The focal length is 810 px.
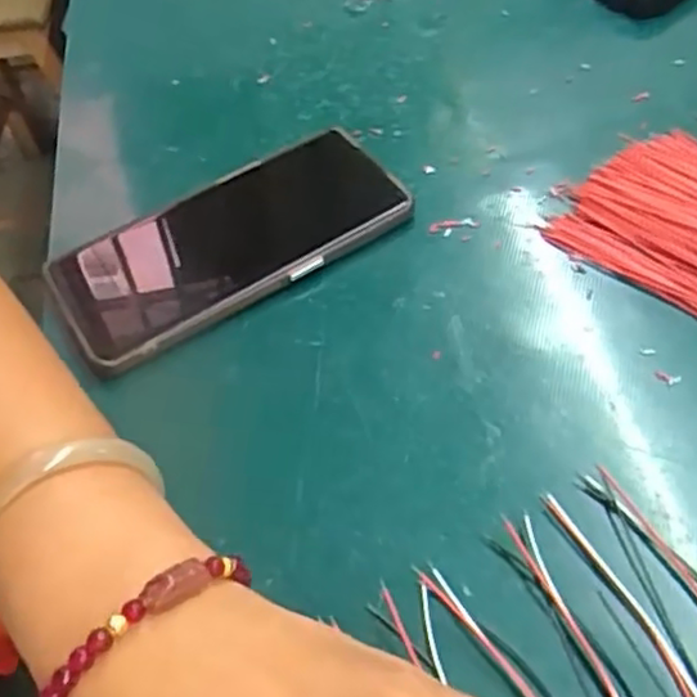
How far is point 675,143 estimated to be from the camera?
1.239ft

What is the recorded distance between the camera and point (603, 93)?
1.384ft

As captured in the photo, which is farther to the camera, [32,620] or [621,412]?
[621,412]

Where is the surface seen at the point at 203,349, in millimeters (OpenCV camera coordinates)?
(-61, 0, 348)

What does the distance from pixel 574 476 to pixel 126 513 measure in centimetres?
16.0

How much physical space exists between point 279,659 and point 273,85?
34.6 centimetres

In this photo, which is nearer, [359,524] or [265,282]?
[359,524]

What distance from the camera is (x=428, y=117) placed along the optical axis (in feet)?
1.424

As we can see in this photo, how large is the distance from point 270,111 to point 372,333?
0.174m

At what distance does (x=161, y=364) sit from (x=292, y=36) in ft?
0.829

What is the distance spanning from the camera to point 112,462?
248 mm

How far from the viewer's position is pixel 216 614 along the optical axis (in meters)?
0.217

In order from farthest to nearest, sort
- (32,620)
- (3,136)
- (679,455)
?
(3,136) → (679,455) → (32,620)

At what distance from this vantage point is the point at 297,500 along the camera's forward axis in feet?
1.001

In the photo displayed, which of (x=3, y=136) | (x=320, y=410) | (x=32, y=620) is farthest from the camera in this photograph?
(x=3, y=136)

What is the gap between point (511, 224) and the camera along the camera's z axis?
14.67 inches

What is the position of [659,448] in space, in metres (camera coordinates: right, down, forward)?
(0.117, 0.037, 0.300)

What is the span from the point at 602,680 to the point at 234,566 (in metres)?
0.123

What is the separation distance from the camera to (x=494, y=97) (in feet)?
1.412

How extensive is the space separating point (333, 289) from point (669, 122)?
19.6 centimetres

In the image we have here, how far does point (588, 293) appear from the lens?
0.347m

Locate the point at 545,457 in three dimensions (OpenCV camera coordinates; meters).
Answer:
(0.075, 0.041, 0.306)

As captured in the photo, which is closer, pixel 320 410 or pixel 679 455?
pixel 679 455
